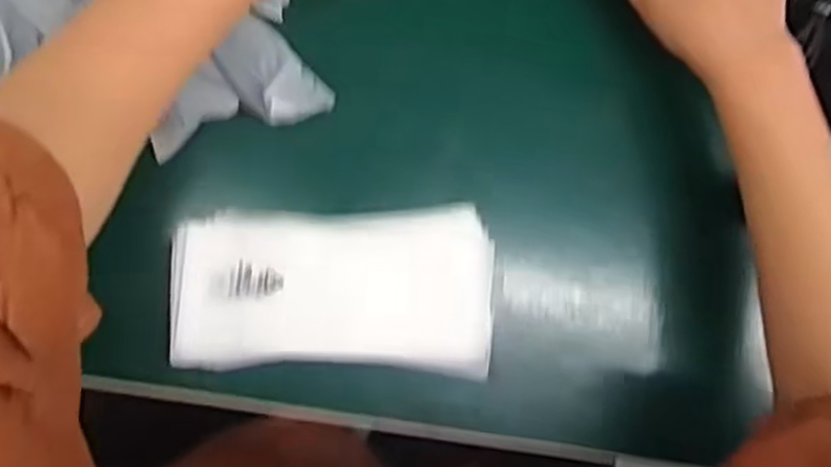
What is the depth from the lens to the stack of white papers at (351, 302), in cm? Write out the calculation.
Opposite edges: (169, 292), (493, 292)
True size across the line of sight ≈ 18.5 cm
Size in the image = 493 − 169 = 324 px
Focal length ≈ 780 px
Distance = focal length × true size / size in the image = 780 × 18.5 / 324 = 44.5 cm
